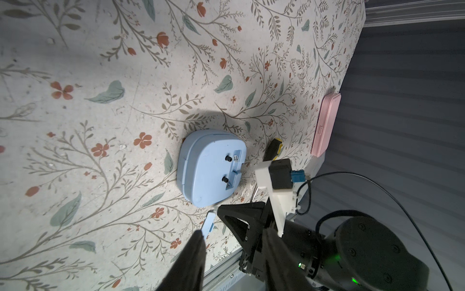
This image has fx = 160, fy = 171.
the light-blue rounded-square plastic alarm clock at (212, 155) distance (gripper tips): 4.2 inches
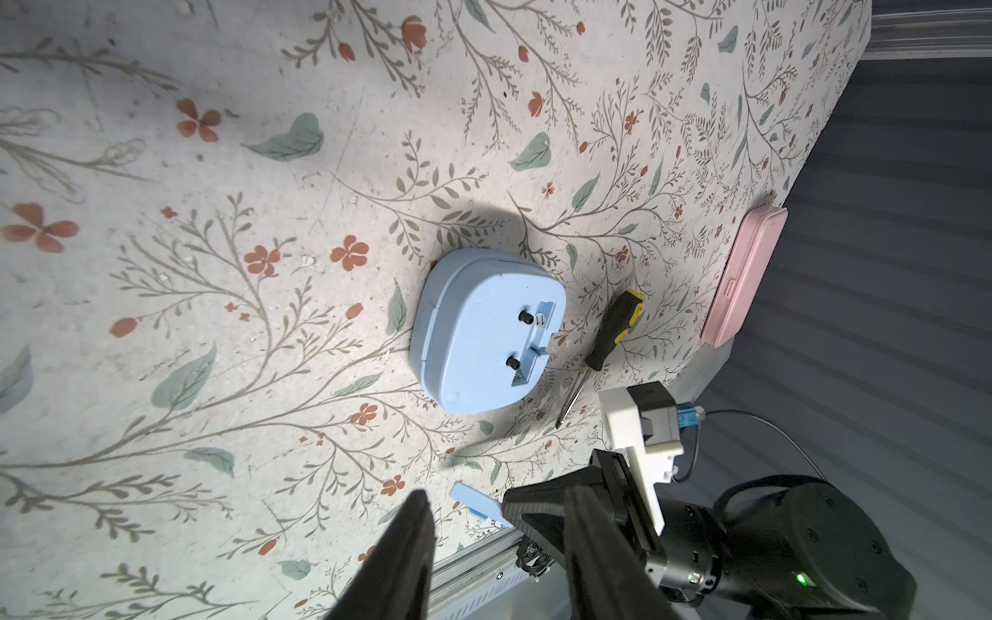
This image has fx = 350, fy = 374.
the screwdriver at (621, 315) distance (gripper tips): 10.4 inches
